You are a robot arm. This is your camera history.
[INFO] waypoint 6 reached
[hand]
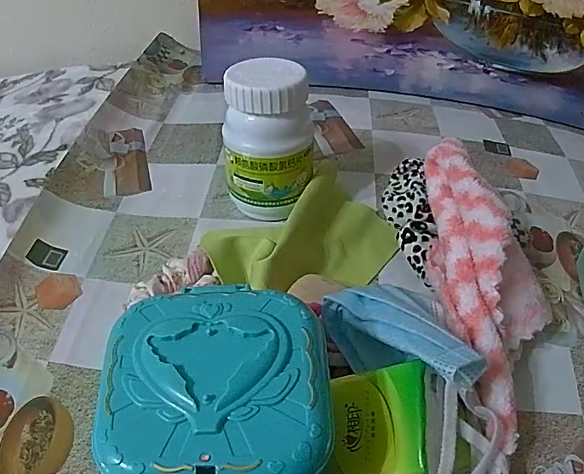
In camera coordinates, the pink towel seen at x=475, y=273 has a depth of 10.3 in.
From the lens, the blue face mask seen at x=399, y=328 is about 8.9 in away.
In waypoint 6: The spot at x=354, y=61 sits 20.1 in from the camera.
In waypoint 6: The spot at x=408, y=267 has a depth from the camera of 13.2 in.
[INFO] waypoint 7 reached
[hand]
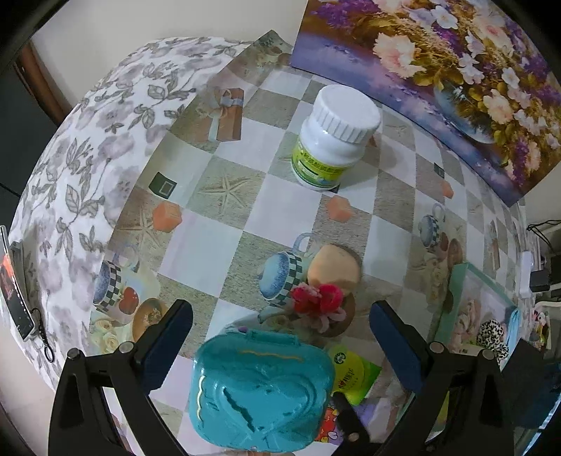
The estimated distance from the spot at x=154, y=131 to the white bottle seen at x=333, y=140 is 8.8 in.
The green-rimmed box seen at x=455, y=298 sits 7.6 in from the camera.
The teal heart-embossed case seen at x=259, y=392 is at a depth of 3.7 in.
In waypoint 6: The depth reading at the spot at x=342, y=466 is 8.0 in.
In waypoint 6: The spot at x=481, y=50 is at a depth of 19.2 in.
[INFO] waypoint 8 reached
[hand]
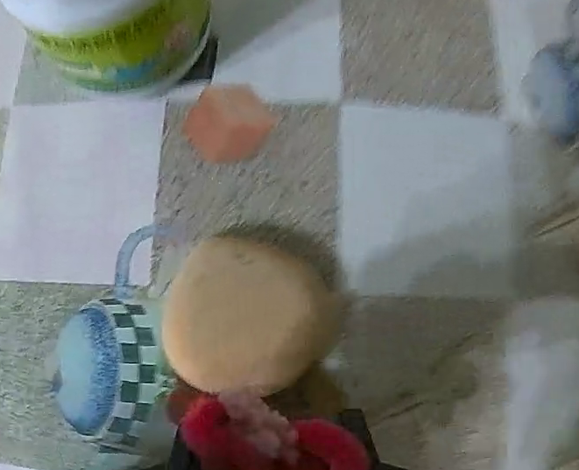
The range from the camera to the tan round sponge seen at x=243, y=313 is 6.2 in.
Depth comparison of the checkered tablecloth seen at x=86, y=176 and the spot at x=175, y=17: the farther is the checkered tablecloth seen at x=86, y=176.
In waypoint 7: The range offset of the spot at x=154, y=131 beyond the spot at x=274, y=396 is 4.8 in.
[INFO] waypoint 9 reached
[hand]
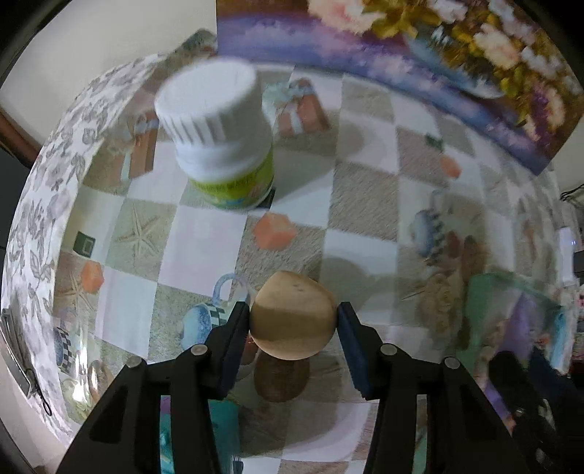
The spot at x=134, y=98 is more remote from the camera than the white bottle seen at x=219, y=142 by 3.1 in.
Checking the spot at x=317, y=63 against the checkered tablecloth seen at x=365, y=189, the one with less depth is the checkered tablecloth seen at x=365, y=189.
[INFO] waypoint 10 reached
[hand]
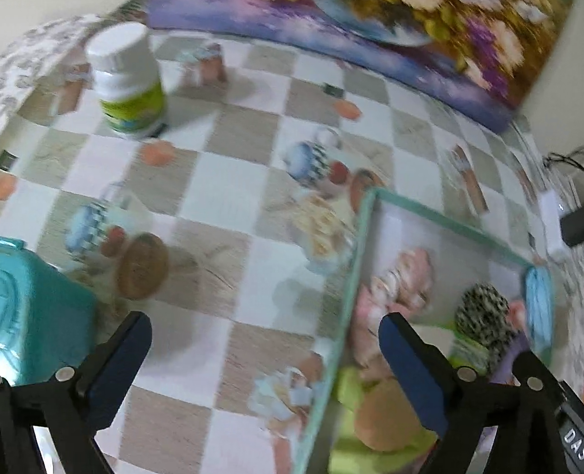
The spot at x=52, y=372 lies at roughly 3.8 in from the camera.
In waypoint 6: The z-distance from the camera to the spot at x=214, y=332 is 7.2 in.
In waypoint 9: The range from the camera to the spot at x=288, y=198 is 6.9 in.
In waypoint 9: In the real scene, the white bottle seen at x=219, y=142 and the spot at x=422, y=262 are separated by 6.8 in, point to point.
